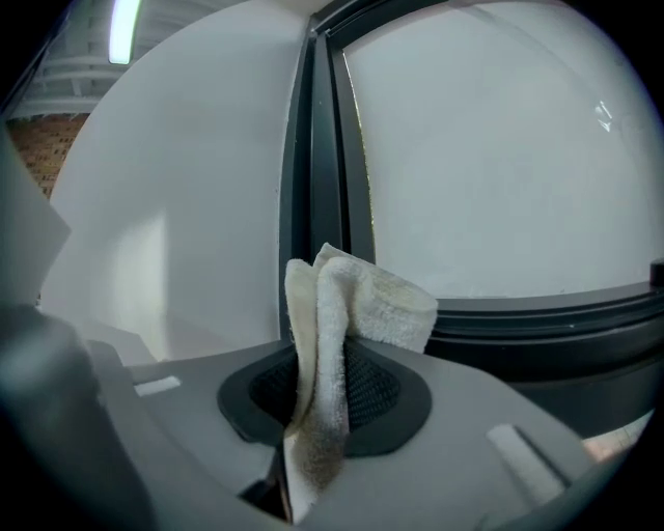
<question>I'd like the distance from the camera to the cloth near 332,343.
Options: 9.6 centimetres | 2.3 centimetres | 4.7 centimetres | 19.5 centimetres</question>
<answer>9.6 centimetres</answer>
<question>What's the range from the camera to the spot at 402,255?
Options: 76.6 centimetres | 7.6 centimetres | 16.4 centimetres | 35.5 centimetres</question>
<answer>16.4 centimetres</answer>
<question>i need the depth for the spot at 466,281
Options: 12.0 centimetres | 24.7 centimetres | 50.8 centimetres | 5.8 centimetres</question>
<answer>12.0 centimetres</answer>
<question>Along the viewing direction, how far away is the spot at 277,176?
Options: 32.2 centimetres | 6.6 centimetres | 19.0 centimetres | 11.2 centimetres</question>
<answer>19.0 centimetres</answer>
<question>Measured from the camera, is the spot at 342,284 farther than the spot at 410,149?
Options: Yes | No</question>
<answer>No</answer>
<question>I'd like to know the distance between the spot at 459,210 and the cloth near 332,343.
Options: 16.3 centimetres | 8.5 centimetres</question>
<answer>16.3 centimetres</answer>
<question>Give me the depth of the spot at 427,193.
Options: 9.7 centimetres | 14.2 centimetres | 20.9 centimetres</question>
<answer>14.2 centimetres</answer>
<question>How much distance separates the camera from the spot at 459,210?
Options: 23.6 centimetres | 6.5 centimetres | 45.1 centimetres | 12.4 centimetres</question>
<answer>12.4 centimetres</answer>
